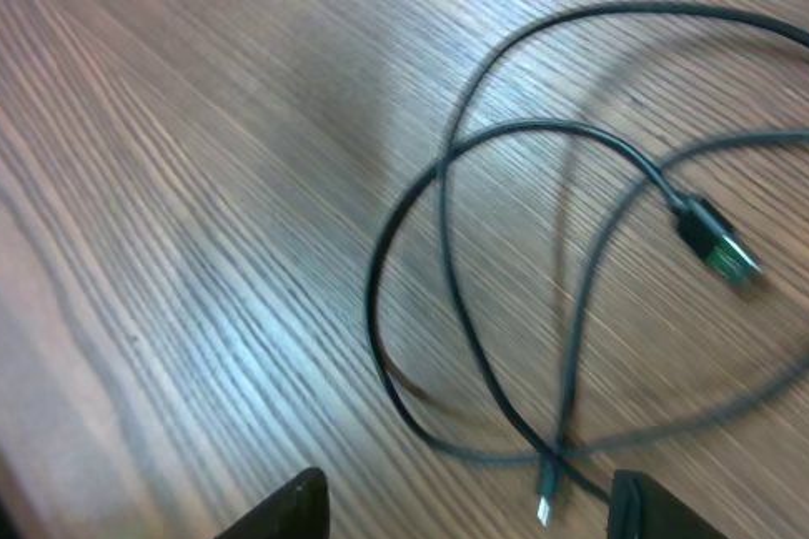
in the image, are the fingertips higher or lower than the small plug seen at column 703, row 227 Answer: lower
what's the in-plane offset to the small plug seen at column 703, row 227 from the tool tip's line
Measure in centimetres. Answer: right: 7.3, then up: 2.0
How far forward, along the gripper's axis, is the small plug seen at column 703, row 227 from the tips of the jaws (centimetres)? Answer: 9.7
